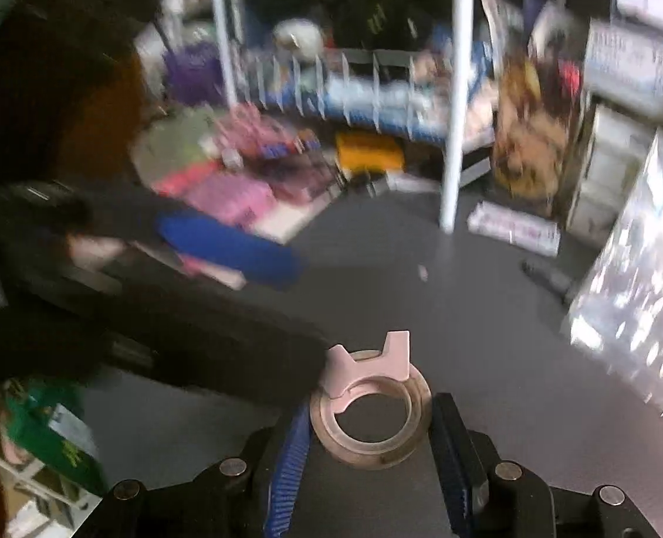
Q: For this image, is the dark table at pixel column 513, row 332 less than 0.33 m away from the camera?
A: Yes
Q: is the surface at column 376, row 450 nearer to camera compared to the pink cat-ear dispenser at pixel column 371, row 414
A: Yes
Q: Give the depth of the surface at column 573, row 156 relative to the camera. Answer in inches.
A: 10.2 in
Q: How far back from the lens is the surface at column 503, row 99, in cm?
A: 28.7 cm
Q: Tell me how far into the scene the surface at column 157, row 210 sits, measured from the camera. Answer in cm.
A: 12.5 cm
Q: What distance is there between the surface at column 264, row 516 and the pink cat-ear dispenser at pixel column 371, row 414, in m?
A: 0.130 m
